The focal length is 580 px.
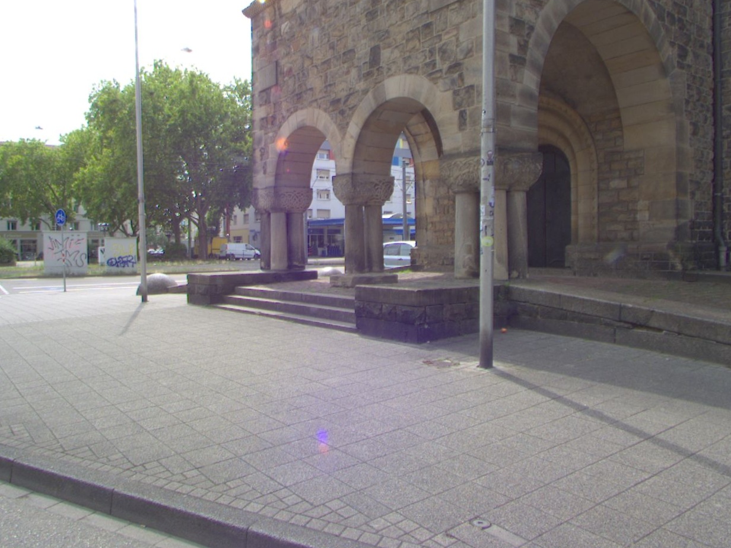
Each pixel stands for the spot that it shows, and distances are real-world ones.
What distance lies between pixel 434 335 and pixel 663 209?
706 centimetres

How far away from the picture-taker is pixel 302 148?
1303 centimetres

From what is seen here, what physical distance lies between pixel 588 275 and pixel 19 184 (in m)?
77.6

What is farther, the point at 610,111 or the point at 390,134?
the point at 610,111

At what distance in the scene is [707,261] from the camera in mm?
12594

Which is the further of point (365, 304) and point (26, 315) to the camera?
point (26, 315)

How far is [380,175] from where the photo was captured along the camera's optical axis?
1136 cm

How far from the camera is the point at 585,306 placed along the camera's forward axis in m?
7.64

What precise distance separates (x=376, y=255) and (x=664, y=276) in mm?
5615

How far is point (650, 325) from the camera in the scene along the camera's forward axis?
6967 millimetres

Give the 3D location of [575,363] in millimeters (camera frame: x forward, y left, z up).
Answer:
(6501, -2184, -899)

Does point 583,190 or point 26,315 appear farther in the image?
point 583,190

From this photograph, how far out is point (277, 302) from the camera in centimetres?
1045

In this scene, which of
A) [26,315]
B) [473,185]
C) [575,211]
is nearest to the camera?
[473,185]

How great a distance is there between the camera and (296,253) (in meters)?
13.6

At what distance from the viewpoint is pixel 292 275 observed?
13.3m

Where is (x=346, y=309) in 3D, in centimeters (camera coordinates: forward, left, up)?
(924, 32, -54)

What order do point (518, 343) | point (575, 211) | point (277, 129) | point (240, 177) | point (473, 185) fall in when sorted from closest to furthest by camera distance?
point (518, 343) → point (473, 185) → point (277, 129) → point (575, 211) → point (240, 177)

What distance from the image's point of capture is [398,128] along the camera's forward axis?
11.1 metres

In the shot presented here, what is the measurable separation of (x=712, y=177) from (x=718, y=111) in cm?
128

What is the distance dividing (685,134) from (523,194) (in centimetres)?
509

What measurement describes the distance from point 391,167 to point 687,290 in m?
5.50

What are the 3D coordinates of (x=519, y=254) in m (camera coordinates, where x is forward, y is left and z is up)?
(9.03, -2.25, 0.29)
